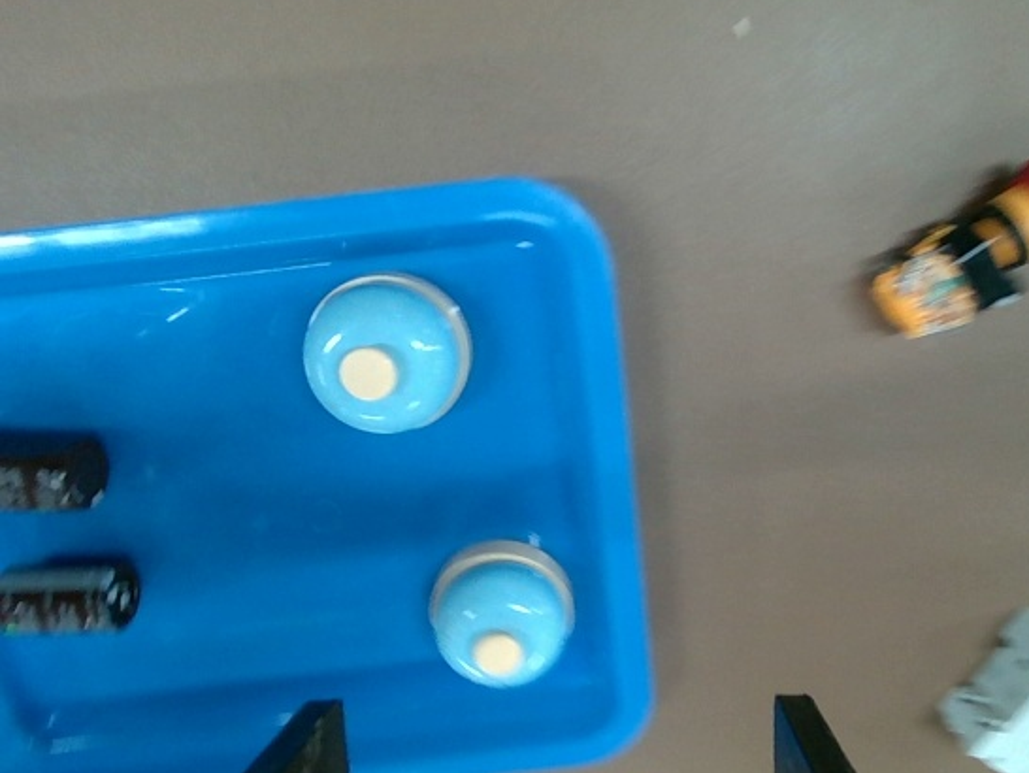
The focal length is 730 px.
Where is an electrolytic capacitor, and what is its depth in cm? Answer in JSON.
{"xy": [57, 598], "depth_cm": 30.5}
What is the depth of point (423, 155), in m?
0.280
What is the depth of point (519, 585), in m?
0.312
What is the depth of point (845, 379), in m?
0.319
